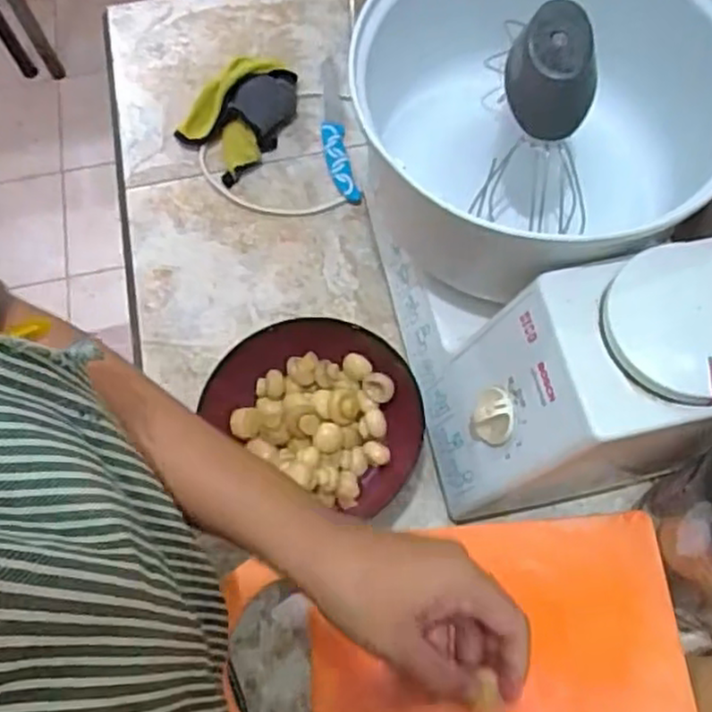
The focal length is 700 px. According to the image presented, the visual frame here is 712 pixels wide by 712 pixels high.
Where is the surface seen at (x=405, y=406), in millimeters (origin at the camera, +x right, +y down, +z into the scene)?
(40, 40, 556)

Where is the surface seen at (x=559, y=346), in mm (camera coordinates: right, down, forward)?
(125, -6, 423)

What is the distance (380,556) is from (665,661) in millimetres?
203

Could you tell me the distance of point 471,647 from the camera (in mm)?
413

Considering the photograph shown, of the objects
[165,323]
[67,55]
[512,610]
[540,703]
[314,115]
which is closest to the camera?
[512,610]

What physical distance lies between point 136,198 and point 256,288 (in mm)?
160

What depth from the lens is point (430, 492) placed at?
57.2 cm

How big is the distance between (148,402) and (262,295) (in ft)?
0.893

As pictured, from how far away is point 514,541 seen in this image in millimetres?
460

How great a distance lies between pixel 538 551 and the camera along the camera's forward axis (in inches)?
17.94

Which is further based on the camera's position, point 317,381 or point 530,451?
point 317,381

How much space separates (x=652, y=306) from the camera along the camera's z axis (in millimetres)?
405

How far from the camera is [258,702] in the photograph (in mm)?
508

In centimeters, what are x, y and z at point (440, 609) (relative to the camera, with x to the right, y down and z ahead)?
(4.5, 13.6, 37.1)

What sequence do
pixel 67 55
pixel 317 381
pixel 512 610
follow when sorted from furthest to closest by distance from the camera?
pixel 67 55 > pixel 317 381 > pixel 512 610

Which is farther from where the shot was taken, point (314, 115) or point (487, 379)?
point (314, 115)

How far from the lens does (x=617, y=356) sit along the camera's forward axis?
1.337ft

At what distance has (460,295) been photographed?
54.0 cm

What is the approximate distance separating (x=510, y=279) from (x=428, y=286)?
7.5 centimetres

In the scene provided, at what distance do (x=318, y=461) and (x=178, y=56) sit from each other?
48.1 cm

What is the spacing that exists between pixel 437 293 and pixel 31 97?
1.642 m

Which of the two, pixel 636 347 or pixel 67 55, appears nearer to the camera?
pixel 636 347

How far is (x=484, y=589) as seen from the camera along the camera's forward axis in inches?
14.76
